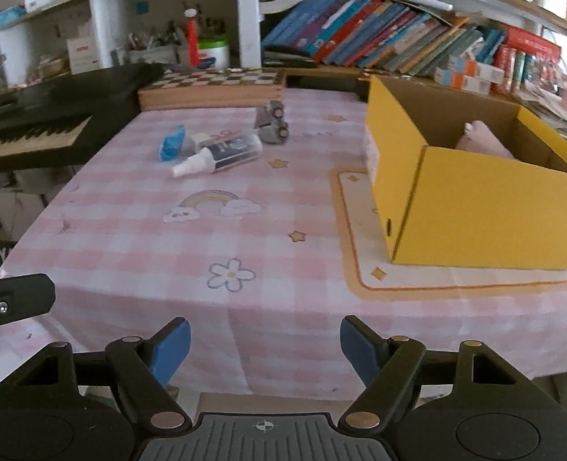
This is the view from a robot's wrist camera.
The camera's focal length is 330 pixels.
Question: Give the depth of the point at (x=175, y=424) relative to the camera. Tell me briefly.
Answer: That's 5.2 centimeters.

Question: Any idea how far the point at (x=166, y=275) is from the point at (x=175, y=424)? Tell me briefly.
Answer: Roughly 23.2 centimeters in a straight line.

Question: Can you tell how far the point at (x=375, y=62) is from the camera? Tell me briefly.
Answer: I'd say 72.0 centimeters.

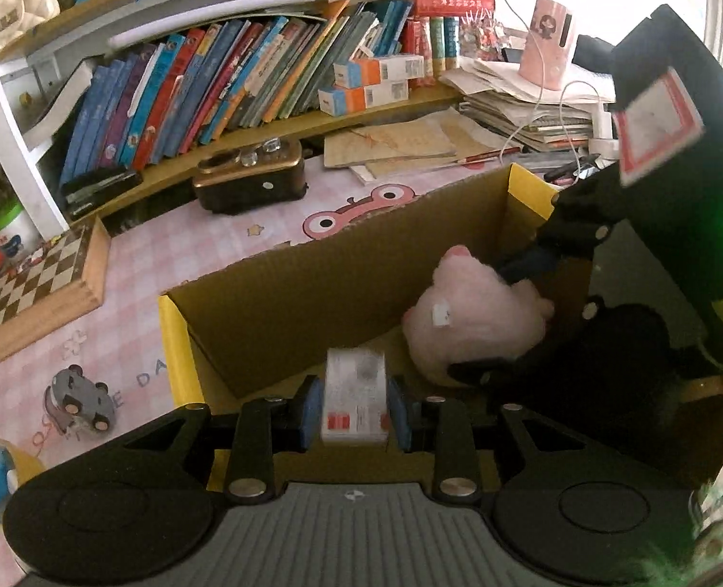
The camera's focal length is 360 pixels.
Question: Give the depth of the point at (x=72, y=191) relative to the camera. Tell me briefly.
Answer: That's 37.5 centimeters.

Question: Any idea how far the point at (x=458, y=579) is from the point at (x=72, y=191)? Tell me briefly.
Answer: Roughly 57.7 centimeters in a straight line.

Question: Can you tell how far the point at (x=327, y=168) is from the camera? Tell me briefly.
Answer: I'd say 45.5 centimeters.

